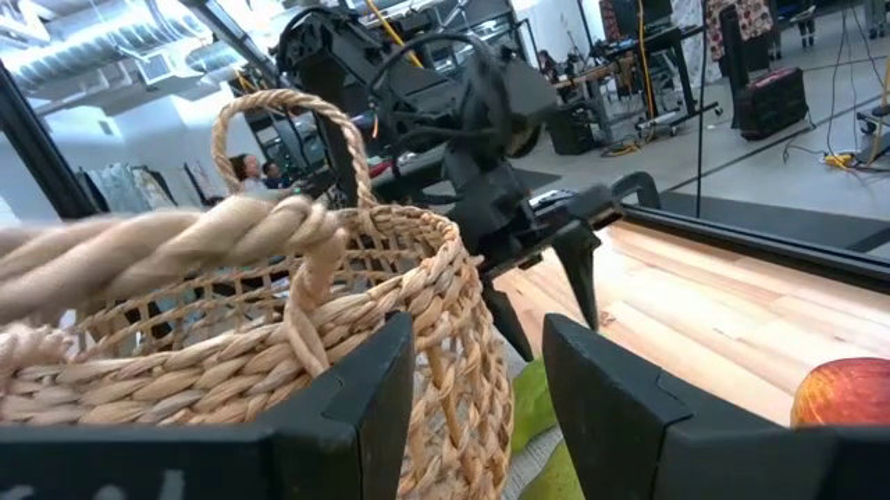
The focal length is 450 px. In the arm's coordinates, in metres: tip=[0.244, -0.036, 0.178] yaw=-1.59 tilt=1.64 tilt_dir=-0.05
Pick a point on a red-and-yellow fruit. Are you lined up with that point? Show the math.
Red-and-yellow fruit: at (842, 397)
Where the gripper would land if lowered straight down: below the picture
Offset right in the picture ≈ 0.136 m
Offset up in the picture ≈ 0.078 m
Picture right, in the arm's axes = (cos(yaw), sin(yaw)) = (cos(-1.59), sin(-1.59)) = (-0.019, -1.000)
Picture up, in the arm's axes = (-sin(yaw), cos(yaw)) = (1.000, -0.019)
Move = offset right × picture right + offset up × picture up = 0.136 × (-0.019, -1.000) + 0.078 × (1.000, -0.019) = (0.075, -0.137) m
Goal = tip + move = (0.244, -0.036) + (0.075, -0.137) = (0.319, -0.173) m
Distance to move = √(0.075² + (-0.137)²) = 0.156 m
Lined up (within 0.02 m)? 0.156 ≥ 0.02, so no
